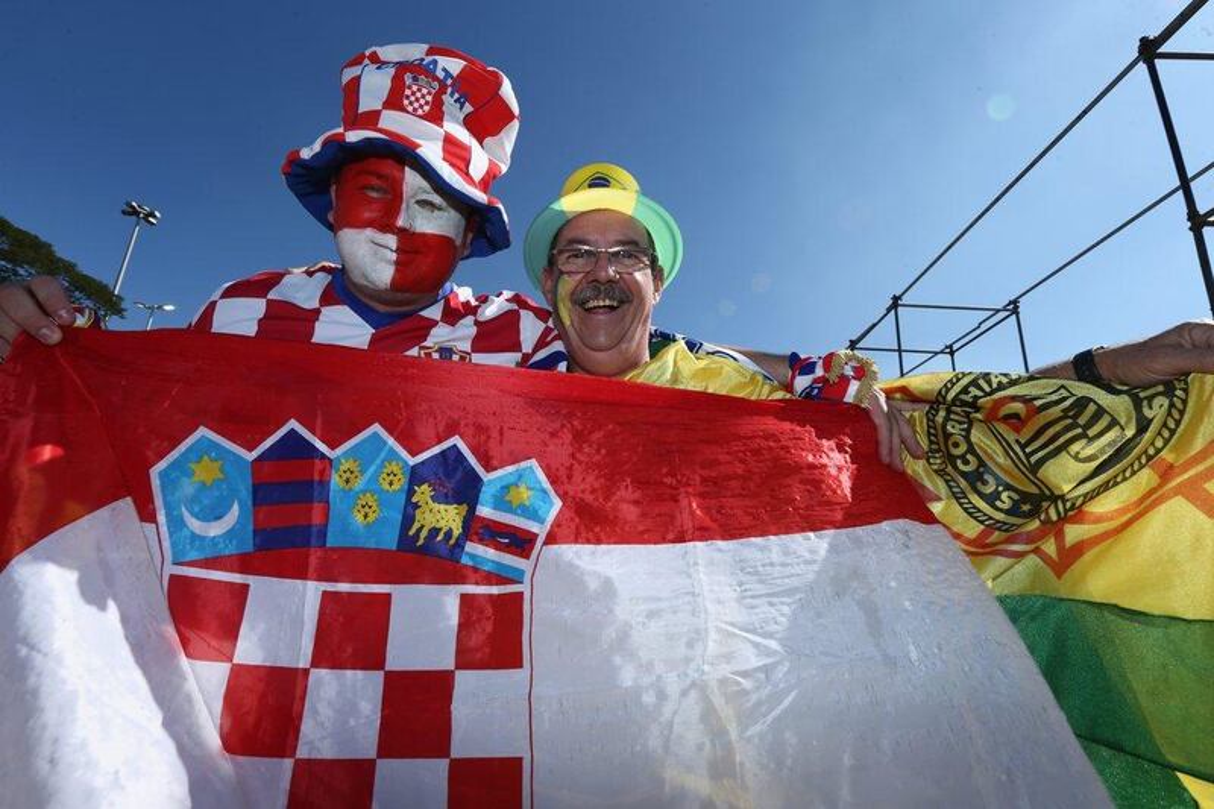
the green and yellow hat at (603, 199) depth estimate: 118 cm.
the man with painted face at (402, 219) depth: 119 cm.
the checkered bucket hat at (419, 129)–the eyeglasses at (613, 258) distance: 38 cm.
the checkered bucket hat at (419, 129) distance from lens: 122 cm.
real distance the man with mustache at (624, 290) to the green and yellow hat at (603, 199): 16 cm.
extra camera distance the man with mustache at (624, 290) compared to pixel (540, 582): 33 cm.
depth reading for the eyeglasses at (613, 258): 116 cm.
